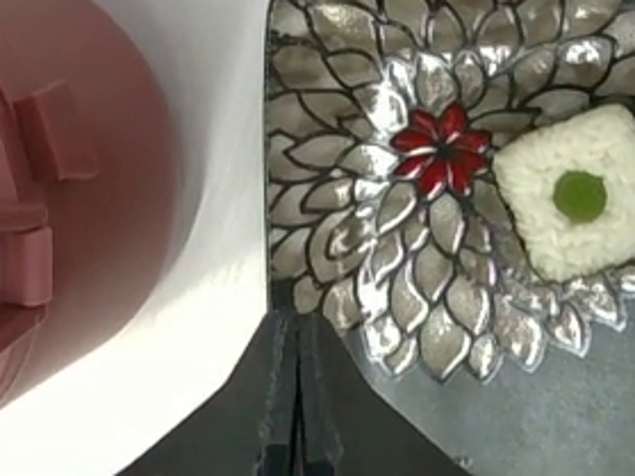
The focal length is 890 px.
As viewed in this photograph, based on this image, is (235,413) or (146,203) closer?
(235,413)

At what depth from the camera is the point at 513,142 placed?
0.237m

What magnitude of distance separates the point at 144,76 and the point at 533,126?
122 mm

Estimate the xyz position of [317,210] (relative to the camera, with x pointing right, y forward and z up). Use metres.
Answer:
(0.000, 0.274, 0.008)

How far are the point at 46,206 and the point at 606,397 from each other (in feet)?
0.552

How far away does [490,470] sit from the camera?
0.281 metres

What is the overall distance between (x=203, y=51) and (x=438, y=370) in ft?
0.419

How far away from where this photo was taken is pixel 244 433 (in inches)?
3.75

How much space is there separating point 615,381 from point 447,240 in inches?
2.52

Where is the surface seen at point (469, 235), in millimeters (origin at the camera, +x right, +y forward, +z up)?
(46, 268, 1)

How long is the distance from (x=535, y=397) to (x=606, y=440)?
2.4cm

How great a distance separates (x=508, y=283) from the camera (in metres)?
0.268

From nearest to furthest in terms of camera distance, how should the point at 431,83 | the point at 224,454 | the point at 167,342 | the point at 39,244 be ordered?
the point at 224,454 < the point at 39,244 < the point at 431,83 < the point at 167,342

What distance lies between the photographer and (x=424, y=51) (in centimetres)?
25.6

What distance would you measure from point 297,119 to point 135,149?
0.049 m

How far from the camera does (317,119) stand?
26.5 centimetres

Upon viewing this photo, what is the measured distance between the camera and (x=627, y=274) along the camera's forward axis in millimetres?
255

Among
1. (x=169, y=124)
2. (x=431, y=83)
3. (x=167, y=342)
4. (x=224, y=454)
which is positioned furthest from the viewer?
(x=167, y=342)

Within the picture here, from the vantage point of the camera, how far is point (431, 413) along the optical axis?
0.931 feet

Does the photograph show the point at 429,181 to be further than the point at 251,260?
No

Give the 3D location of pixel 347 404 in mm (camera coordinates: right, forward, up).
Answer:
(3, 105, -19)

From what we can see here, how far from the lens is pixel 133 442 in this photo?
13.34 inches

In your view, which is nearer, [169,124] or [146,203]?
[146,203]
